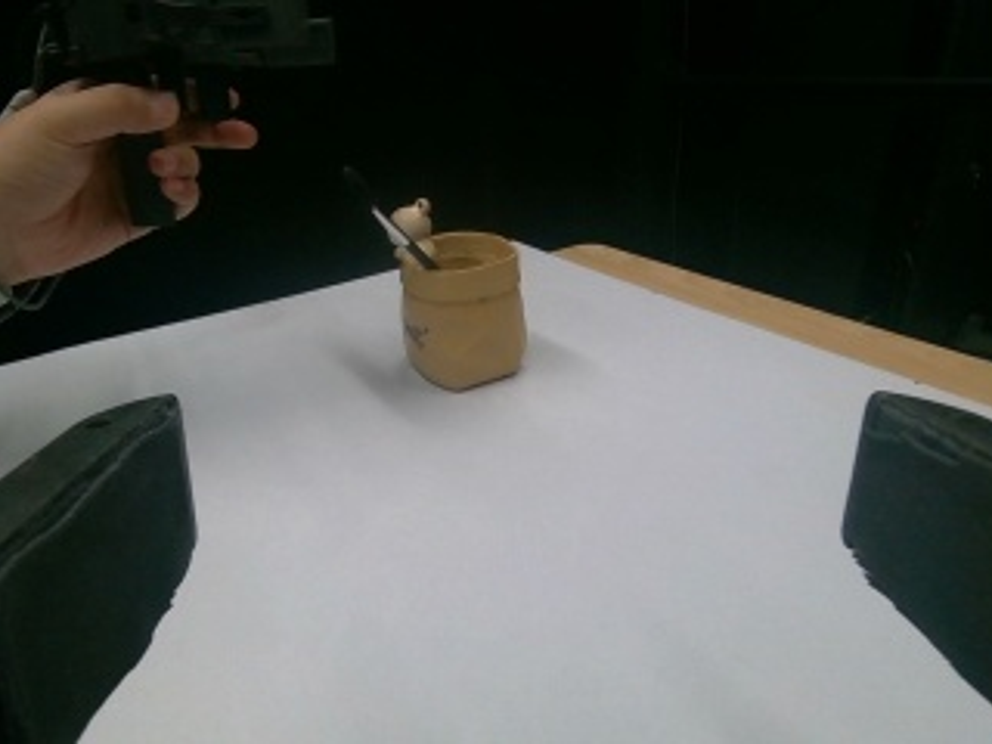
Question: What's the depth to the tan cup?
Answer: 15.1 inches

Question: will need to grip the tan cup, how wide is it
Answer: 2.8 inches

